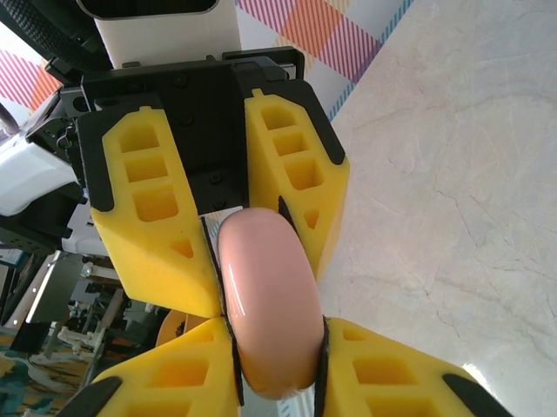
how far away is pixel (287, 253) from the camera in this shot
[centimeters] roughly 8.0 cm
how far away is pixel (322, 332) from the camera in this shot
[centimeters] roughly 7.8 cm
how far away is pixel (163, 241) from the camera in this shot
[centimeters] roughly 8.5 cm
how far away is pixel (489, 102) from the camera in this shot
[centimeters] roughly 36.1 cm
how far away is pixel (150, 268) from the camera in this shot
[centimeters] roughly 8.7 cm
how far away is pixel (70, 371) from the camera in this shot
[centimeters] roughly 299.7 cm
